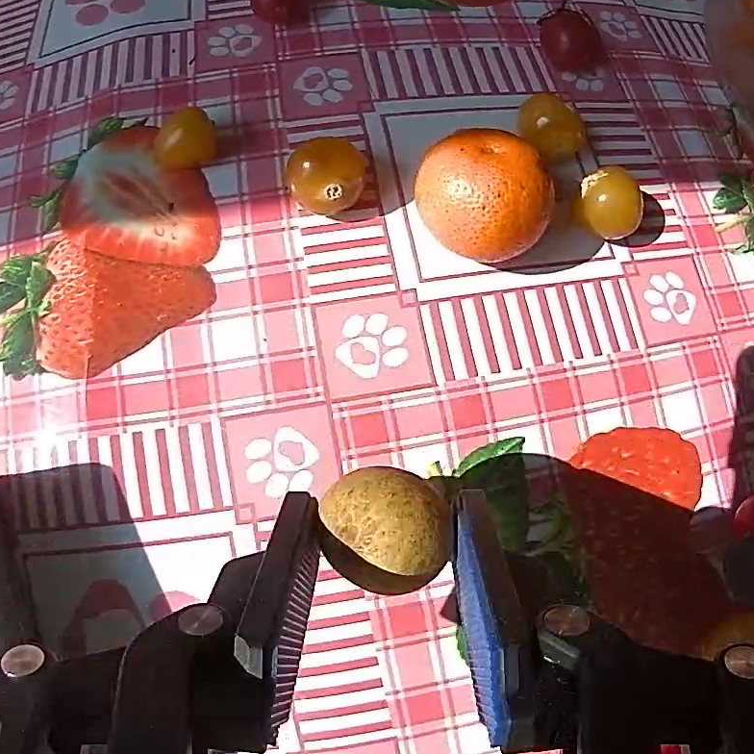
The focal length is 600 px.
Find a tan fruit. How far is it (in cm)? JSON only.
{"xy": [387, 521], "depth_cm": 10.5}
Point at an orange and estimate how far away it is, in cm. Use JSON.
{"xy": [483, 191], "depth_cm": 14.6}
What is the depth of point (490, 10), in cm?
20.7
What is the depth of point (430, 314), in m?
0.169
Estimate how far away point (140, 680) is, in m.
0.065
